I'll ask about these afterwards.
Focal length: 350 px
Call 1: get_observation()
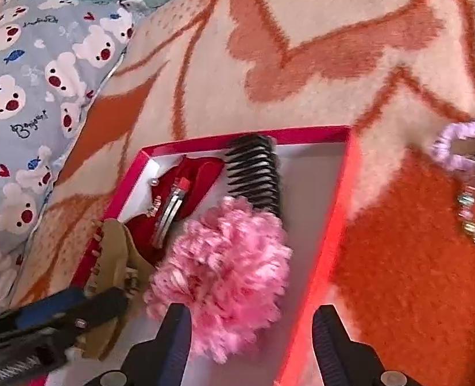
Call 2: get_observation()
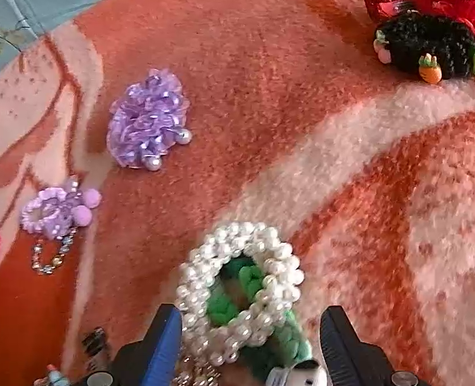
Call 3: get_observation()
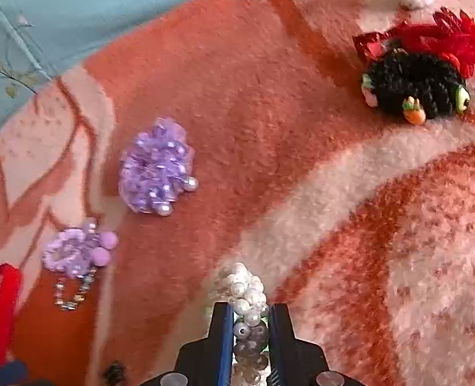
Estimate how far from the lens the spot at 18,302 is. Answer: 330 millimetres
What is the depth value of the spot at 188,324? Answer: 199 millimetres
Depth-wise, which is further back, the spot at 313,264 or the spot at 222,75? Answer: The spot at 222,75
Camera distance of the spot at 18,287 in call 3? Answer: 339 millimetres
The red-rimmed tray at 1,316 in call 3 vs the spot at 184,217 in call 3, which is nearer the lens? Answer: The spot at 184,217 in call 3
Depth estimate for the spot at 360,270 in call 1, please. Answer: 191 millimetres
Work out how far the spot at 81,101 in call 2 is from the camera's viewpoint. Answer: 390 millimetres
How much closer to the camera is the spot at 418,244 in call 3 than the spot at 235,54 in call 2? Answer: 123 millimetres
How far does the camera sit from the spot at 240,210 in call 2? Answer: 190 millimetres
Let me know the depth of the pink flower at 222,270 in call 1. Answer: 179 millimetres
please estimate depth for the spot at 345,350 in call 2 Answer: 89 millimetres
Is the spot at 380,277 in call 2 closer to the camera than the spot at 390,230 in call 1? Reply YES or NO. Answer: YES
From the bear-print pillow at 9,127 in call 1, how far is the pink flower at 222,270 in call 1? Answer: 403 millimetres
